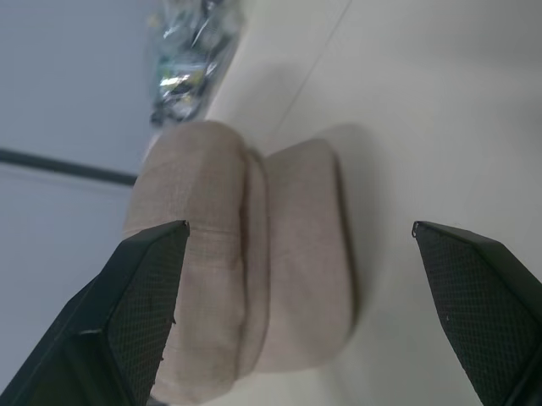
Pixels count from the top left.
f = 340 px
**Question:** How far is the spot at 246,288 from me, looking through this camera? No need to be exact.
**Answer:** About 22cm.

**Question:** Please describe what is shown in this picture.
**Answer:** A folded beige-brown cloth lies on a white surface between two dark gripper fingers, with a shiny, transparent crumpled-looking item blurred in the background.

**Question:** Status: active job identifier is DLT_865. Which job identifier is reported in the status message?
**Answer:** DLT_865

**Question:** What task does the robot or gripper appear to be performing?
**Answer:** The gripper appears to be approaching a folded piece of fabric, possibly to grasp or manipulate it.

